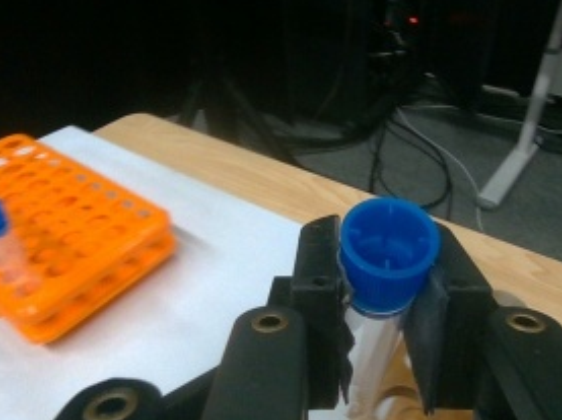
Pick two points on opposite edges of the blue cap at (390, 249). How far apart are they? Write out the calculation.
Physical size ≈ 2.4 cm
Edge pixels: (390, 199), (390, 315)
Apparent size = 315 - 199 = 116 px
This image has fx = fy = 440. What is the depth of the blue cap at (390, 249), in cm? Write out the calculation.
Distance from the camera = focal length × physical size / apparent size = 440 × 2.4 / 116 = 9.1 cm
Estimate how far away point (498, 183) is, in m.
1.45
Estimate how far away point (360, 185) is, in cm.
153.0
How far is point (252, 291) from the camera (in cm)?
34.4
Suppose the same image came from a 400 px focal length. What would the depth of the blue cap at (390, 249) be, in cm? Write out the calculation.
Distance from the camera = focal length × physical size / apparent size = 400 × 2.4 / 116 = 8.3 cm
